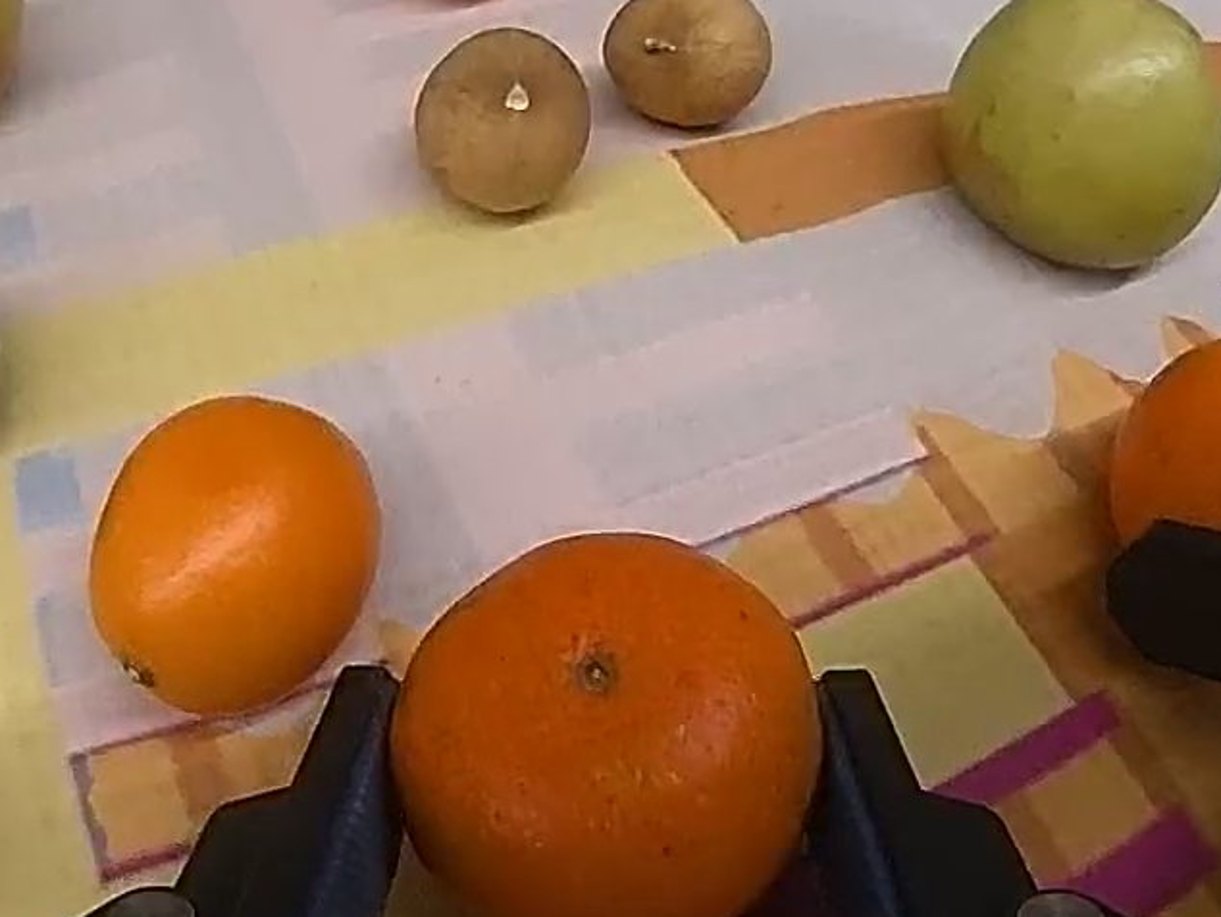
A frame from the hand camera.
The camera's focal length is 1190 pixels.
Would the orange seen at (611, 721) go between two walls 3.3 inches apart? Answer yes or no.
yes
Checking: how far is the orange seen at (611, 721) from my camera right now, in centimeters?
Around 9.6 centimeters.
